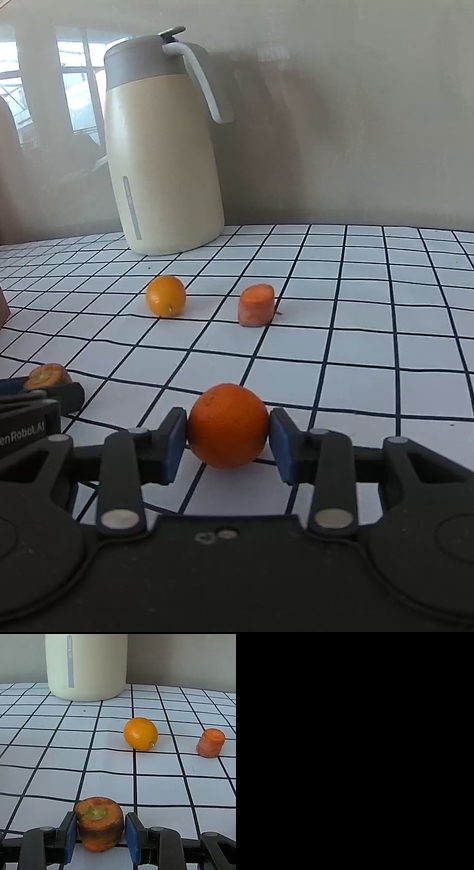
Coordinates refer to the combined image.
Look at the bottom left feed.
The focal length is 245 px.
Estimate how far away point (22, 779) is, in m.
0.218
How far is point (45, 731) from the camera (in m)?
0.294
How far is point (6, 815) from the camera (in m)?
0.180
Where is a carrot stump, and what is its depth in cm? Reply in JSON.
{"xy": [99, 828], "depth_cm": 13.7}
